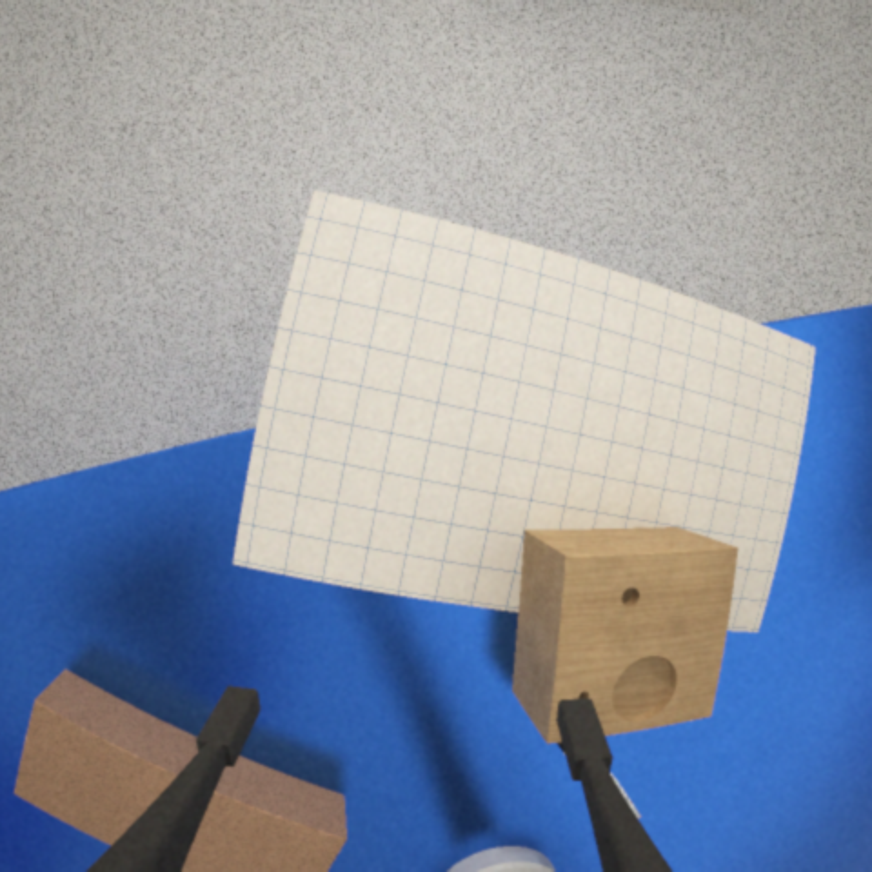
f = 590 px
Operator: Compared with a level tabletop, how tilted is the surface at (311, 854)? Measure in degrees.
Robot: 0°
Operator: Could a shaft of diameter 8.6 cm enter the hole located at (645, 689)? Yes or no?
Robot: no
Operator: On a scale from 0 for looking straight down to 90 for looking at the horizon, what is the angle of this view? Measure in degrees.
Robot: 10°
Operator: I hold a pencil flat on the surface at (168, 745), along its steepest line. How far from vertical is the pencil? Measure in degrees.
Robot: 0°
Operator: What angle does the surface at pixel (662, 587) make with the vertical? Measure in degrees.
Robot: 90°
